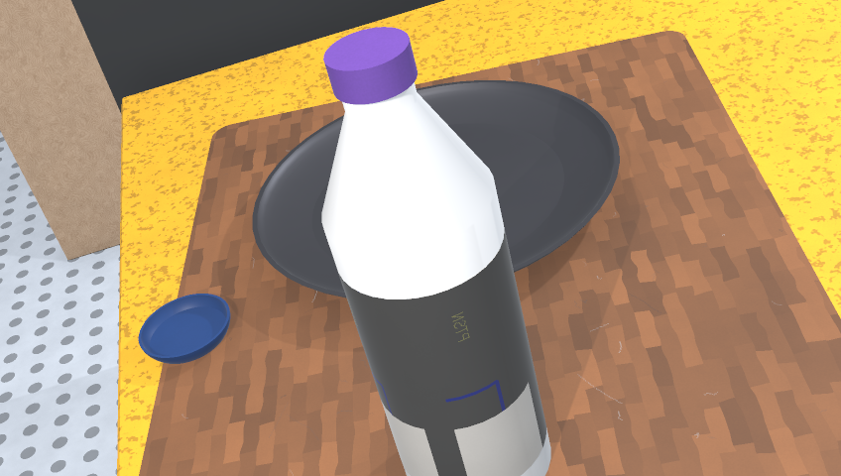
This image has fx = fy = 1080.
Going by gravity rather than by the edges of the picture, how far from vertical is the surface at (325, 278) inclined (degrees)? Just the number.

71

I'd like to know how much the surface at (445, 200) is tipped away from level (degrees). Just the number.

64

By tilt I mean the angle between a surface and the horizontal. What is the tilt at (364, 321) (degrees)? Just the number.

89

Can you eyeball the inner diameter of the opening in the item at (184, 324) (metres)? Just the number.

0.050

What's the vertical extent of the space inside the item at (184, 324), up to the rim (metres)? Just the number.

0.007

